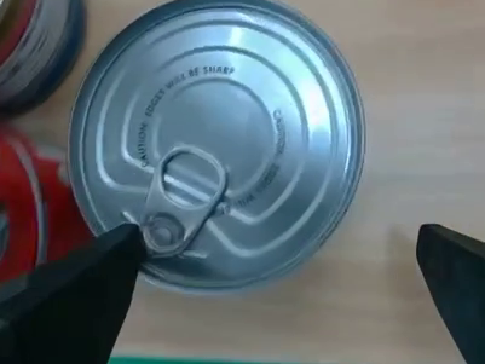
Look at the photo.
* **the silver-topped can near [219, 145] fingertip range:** 3 cm
